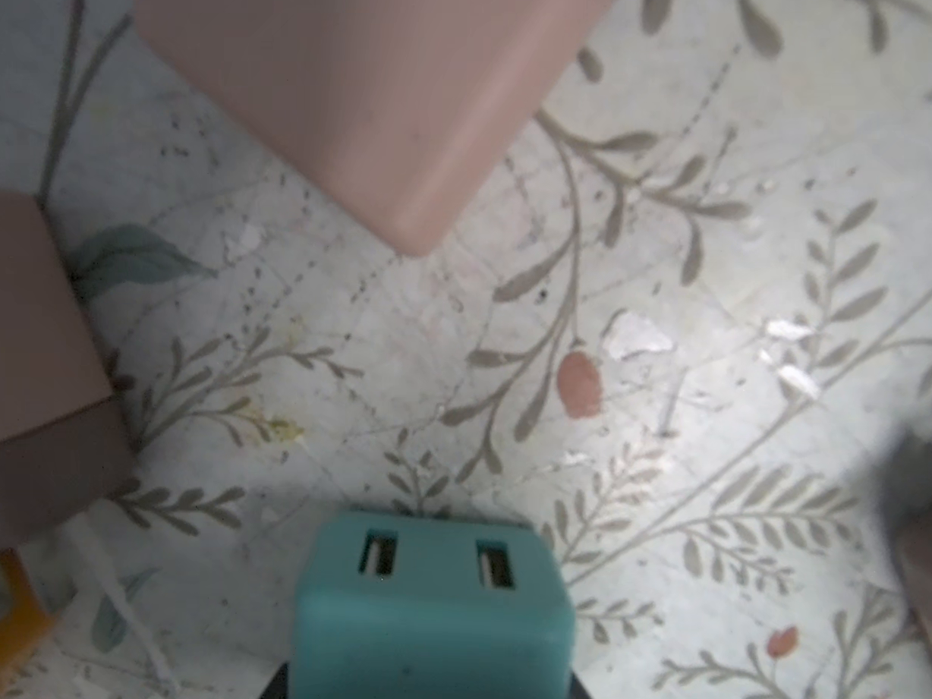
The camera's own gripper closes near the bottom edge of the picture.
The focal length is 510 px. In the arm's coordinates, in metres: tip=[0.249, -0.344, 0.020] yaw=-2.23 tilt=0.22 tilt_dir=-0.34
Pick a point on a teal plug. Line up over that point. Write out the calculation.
Teal plug: at (426, 610)
Going straight down, the gripper lands at: (417, 683)
Offset right in the picture ≈ 0.002 m
Offset up in the picture ≈ 0.028 m
Picture right, in the arm's axes = (cos(yaw), sin(yaw)) = (cos(-2.23), sin(-2.23)) = (-0.612, -0.790)
Picture up, in the arm's axes = (-sin(yaw), cos(yaw)) = (0.790, -0.612)
Move = offset right * picture right + offset up * picture up = 0.002 * (-0.612, -0.790) + 0.028 * (0.790, -0.612) = (0.021, -0.019) m
Goal = tip + move = (0.249, -0.344) + (0.021, -0.019) = (0.270, -0.363) m
Distance to move = sqrt(0.021^2 + (-0.019)^2) = 0.028 m
Lined up before moving (within 0.02 m)? 0.028 >= 0.02, so no
